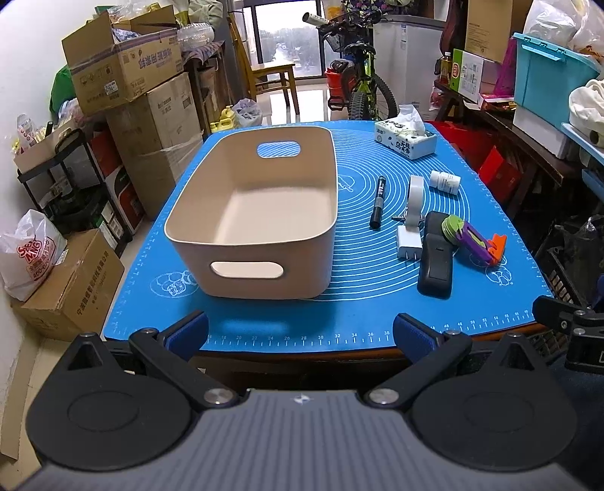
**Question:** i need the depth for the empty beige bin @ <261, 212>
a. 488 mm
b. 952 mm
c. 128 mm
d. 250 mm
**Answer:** a.

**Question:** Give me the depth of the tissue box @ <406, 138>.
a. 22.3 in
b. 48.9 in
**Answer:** a.

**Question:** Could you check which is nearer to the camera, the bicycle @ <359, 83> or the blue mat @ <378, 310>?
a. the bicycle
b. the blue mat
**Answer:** b.

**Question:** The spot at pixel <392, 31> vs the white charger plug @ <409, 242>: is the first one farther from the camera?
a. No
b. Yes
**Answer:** b.

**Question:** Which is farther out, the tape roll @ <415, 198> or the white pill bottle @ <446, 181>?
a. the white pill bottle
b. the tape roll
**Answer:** a.

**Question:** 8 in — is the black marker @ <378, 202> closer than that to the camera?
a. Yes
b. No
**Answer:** b.

